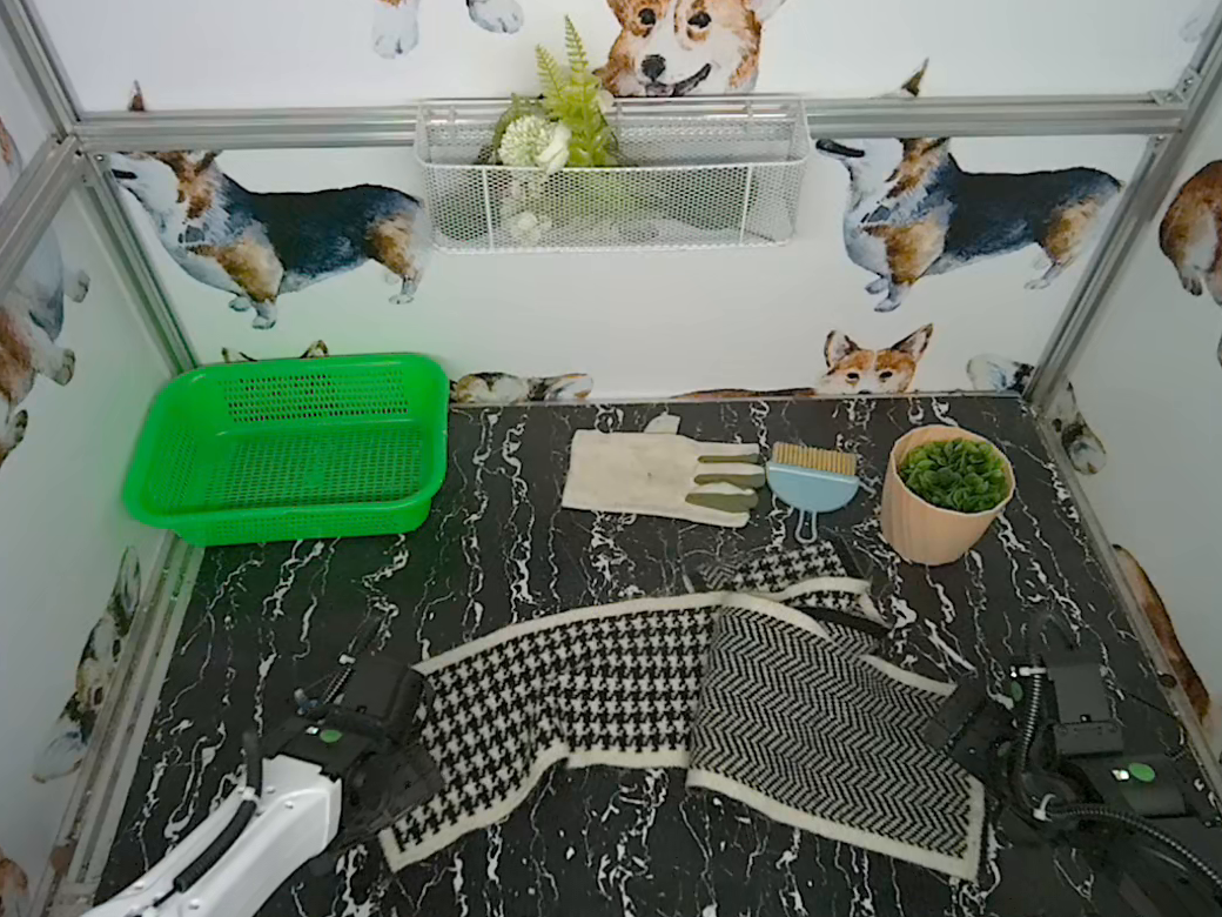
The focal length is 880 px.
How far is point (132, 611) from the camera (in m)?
1.078
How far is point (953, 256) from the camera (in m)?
1.117
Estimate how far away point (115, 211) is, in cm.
100.3
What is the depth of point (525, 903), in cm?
82.7
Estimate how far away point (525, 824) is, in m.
0.872
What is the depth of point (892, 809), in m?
0.873
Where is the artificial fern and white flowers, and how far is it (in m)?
(562, 132), 0.828 m
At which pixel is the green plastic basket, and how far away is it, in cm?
(222, 450), 118.5 cm
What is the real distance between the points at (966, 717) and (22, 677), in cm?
85.9
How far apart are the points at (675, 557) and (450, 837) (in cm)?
41.3
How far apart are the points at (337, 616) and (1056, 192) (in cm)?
98.8
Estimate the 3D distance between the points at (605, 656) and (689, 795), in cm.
17.2
